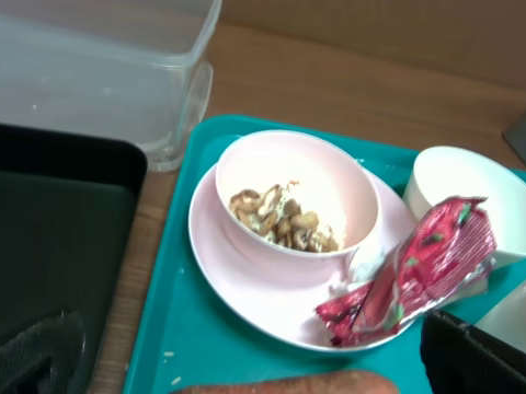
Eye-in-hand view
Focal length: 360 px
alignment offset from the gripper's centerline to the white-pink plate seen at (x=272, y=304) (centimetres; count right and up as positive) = (+1.3, -9.2)
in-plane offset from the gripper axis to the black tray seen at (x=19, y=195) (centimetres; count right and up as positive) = (-17.2, -4.1)
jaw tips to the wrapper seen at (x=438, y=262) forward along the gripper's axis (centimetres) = 10.7
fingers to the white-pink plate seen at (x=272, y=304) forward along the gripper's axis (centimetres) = 10.6
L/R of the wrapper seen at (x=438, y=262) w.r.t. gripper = right
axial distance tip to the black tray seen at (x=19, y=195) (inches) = 6.4
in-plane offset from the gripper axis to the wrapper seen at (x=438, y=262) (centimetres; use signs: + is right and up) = (+11.4, -5.9)
